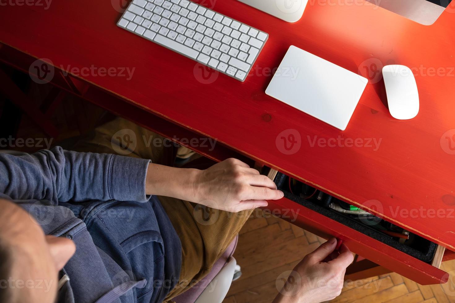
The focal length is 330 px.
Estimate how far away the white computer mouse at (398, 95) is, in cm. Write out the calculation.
Endpoints: (397, 64), (406, 119)
True size ≈ 12.5 cm
Size in pixels = √((406 - 397)² + (119 - 64)²) = 56 px
Depth = focal length × true size / size in pixels = 330 × 12.5 / 56 = 73.7 cm
